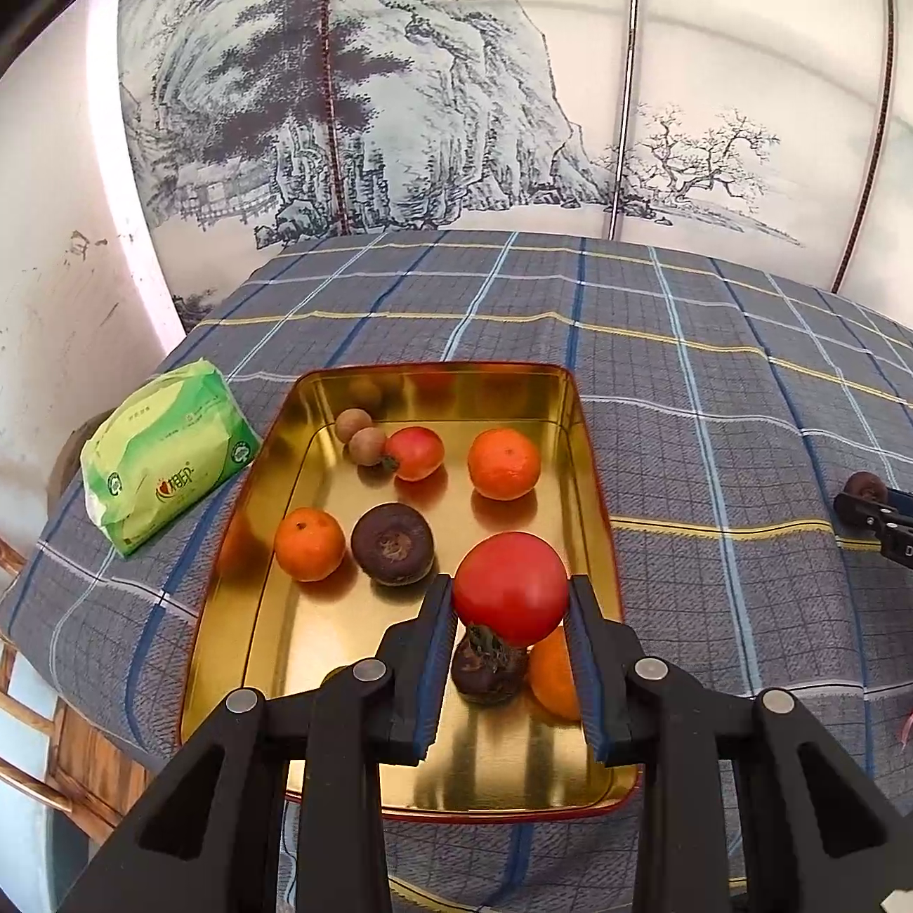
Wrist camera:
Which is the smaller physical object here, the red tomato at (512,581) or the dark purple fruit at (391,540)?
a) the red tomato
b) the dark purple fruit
a

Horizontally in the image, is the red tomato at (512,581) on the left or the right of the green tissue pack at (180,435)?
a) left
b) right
b

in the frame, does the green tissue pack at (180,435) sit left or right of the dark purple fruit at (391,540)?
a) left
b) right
a

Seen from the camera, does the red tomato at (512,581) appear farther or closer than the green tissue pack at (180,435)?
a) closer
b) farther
a

